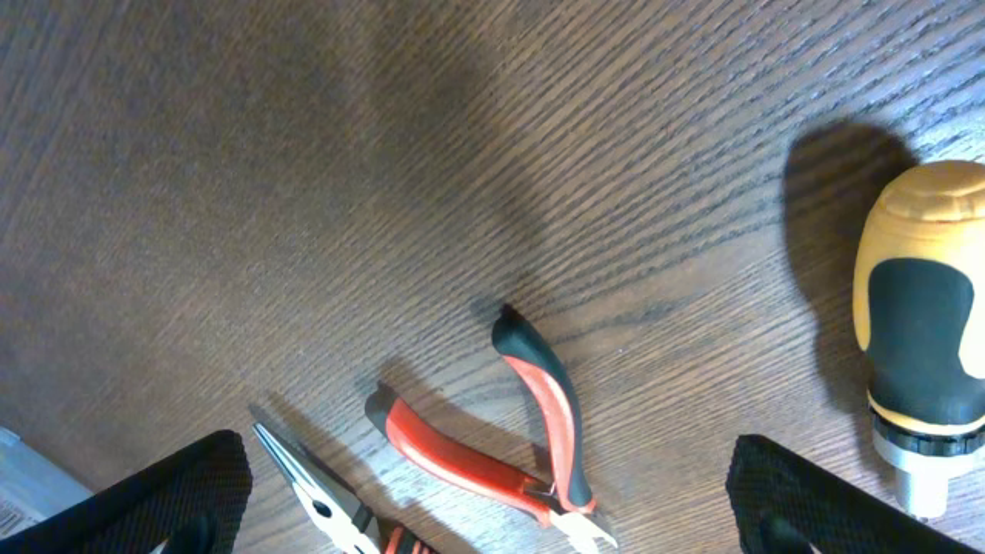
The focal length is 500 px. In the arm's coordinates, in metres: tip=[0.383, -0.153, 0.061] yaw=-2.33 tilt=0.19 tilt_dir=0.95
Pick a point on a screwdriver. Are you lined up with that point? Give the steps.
Screwdriver: pixel (918, 314)
Going straight down, the gripper lands at: (531, 291)
Offset right in the image ≈ 0.090 m
Offset up in the image ≈ 0.017 m, after correcting for the viewing angle (in raw pixels, the point is below the landing spot)
Image right, in the arm's axes = (cos(yaw), sin(yaw)) = (cos(-2.33), sin(-2.33)) = (-0.688, -0.725)
Image up, in the arm's axes = (-sin(yaw), cos(yaw)) = (0.725, -0.688)
Move = offset right * image right + offset up * image up = 0.090 * (-0.688, -0.725) + 0.017 * (0.725, -0.688) = (-0.050, -0.077) m
Goal = tip + move = (0.383, -0.153) + (-0.050, -0.077) = (0.333, -0.230) m
Distance to move = sqrt((-0.050)^2 + (-0.077)^2) = 0.092 m
Lined up (within 0.02 m)? 0.092 >= 0.02, so no
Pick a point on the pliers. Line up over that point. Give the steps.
Pliers: pixel (447, 459)
Going straight down, the gripper lands at: (531, 291)
Offset right in the image ≈ -0.027 m
Offset up in the image ≈ -0.069 m
Image right, in the arm's axes = (cos(yaw), sin(yaw)) = (cos(-2.33), sin(-2.33)) = (-0.688, -0.725)
Image up, in the arm's axes = (-sin(yaw), cos(yaw)) = (0.725, -0.688)
Move = offset right * image right + offset up * image up = -0.027 * (-0.688, -0.725) + (-0.069) * (0.725, -0.688) = (-0.031, 0.067) m
Goal = tip + move = (0.383, -0.153) + (-0.031, 0.067) = (0.352, -0.086) m
Distance to move = sqrt((-0.031)^2 + 0.067^2) = 0.074 m
Lined up before the move (within 0.02 m)? 0.074 >= 0.02, so no
